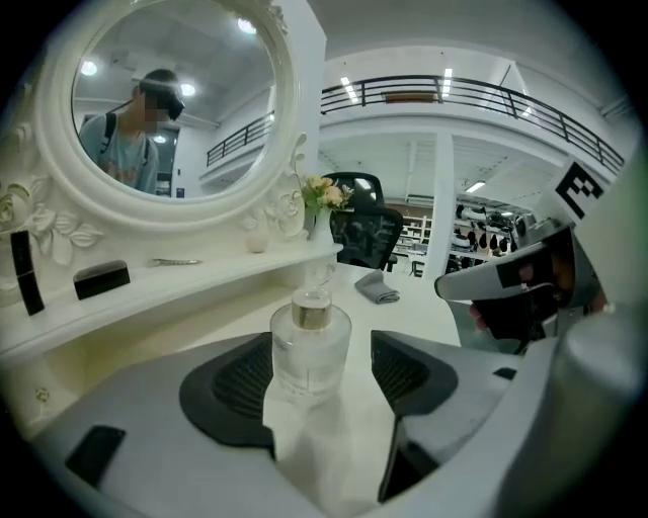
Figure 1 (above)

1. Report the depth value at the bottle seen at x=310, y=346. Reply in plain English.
It's roughly 89 mm from the lens.
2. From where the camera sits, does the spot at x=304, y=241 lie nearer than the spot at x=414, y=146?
Yes
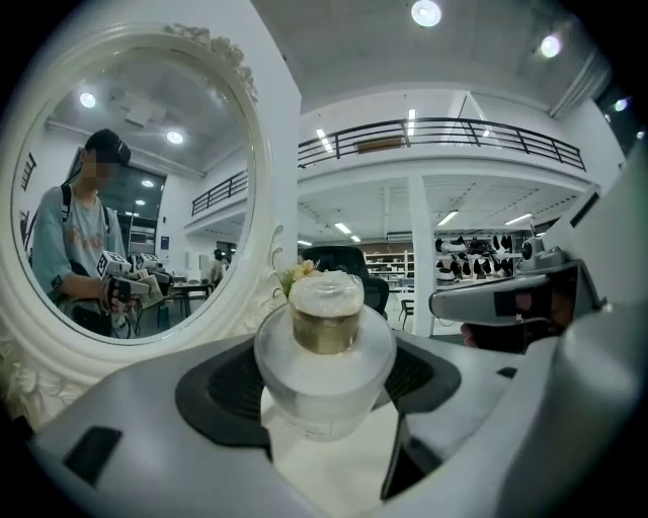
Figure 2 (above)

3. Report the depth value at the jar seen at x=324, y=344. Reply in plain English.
I'd estimate 66 mm.
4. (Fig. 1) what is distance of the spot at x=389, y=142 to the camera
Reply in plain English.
Depth: 2067 mm.
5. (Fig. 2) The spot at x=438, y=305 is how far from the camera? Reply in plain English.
It's 125 mm away.
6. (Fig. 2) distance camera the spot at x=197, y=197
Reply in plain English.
Depth: 3742 mm.
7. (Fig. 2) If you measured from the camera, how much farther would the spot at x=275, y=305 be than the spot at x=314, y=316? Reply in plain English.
The spot at x=275, y=305 sits 304 mm further back.
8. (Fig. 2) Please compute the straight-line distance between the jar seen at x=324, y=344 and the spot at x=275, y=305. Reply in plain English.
roughly 333 mm
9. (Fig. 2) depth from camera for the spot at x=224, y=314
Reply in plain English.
Its depth is about 239 mm.
